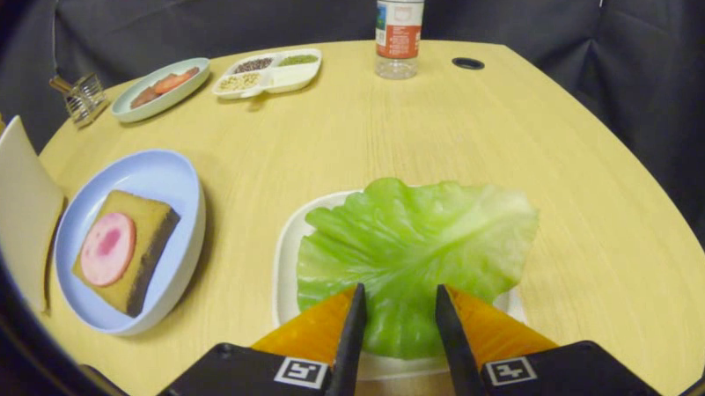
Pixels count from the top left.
Prompt: Let me know the depth of the spot at (213, 144). No need to be exact.
Response: 291mm.

Prompt: Which has more distance from the camera: the yellow wooden bench at (383, 128) or the spot at (632, 229)?
Response: The yellow wooden bench at (383, 128).

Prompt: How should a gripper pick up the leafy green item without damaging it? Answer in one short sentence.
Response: Pinch it gently near the thick central rib, using light force so the leaf doesn't tear.

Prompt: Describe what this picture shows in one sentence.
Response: A two-fingered gripper reaches toward a green lettuce leaf on a white dish, on a light wooden table that also holds a blue dish with bread and a pink round slice, a divided tray of small grains or beans, another dish of food and a plastic bottle.

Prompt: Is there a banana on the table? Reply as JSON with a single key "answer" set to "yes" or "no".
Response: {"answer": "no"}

